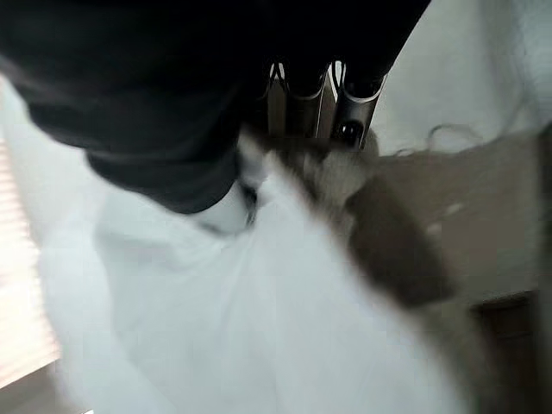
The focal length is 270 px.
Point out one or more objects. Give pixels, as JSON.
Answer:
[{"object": "cloth", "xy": [242, 346]}]

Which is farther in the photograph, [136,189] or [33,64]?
[136,189]

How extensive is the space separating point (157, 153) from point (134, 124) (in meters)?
0.012

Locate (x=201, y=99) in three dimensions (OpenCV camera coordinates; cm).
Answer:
(-1.6, -3.1, 6.9)

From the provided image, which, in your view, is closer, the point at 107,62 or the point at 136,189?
the point at 107,62

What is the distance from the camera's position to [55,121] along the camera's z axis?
0.213ft

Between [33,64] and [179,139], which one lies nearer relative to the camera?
[33,64]

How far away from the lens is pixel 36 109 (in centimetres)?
6.2

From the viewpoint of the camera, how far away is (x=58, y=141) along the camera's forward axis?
73 millimetres

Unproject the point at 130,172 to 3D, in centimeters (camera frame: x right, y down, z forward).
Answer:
(-4.1, -1.5, 8.5)

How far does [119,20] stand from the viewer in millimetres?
47

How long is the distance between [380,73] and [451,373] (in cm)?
10.8

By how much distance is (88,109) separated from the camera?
63 mm

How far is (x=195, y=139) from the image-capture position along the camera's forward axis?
3.06 inches

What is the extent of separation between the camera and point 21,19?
44mm

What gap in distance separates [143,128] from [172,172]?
0.020 m

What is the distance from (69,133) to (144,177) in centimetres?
2.3

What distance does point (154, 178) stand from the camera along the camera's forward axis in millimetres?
88
